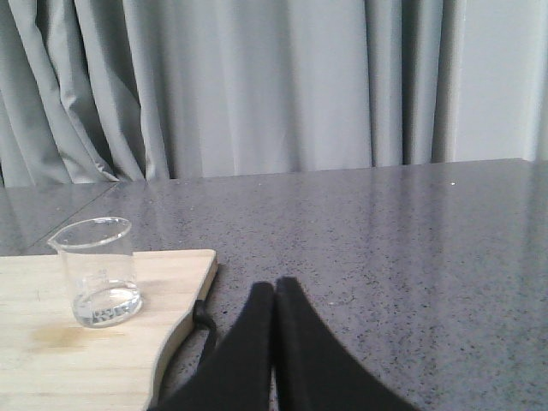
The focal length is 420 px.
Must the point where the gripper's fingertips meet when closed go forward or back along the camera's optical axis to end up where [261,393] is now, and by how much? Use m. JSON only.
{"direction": "back", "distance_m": 0.052}

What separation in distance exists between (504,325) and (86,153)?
647 mm

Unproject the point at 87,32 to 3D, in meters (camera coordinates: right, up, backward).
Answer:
(-0.283, 0.246, -0.632)

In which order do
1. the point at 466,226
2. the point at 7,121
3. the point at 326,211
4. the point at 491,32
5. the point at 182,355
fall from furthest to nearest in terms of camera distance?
1. the point at 7,121
2. the point at 491,32
3. the point at 326,211
4. the point at 466,226
5. the point at 182,355

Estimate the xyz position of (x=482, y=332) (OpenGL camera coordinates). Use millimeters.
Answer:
(135, -90, -279)

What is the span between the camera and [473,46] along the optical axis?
65.0 cm

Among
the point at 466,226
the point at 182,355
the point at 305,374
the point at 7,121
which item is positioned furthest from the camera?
the point at 7,121

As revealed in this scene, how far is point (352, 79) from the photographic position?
664 millimetres

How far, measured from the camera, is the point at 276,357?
96 mm

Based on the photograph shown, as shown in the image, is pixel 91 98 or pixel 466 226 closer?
pixel 466 226

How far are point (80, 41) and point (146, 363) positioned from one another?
22.40 inches

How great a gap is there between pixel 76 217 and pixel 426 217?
441mm

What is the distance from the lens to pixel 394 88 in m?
0.672

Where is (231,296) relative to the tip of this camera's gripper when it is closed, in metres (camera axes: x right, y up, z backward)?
(-0.038, -0.050, -0.225)

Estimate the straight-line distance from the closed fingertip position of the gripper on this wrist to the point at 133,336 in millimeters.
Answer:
187

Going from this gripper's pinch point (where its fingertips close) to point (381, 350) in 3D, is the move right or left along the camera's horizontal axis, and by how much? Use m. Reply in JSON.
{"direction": "right", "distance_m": 0.066}

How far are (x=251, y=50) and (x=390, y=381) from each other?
0.545 metres

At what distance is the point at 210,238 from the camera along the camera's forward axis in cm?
46.3

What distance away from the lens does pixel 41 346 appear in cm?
26.5

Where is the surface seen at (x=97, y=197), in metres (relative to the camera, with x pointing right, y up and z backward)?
(-0.274, -0.001, -0.641)

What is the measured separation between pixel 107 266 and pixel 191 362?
0.082 meters

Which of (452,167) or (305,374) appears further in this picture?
(452,167)

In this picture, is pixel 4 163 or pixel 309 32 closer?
pixel 309 32

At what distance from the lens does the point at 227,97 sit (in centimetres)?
68.2

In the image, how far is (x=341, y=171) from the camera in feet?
2.281

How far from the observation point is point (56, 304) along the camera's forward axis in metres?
0.314

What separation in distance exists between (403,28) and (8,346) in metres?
0.648
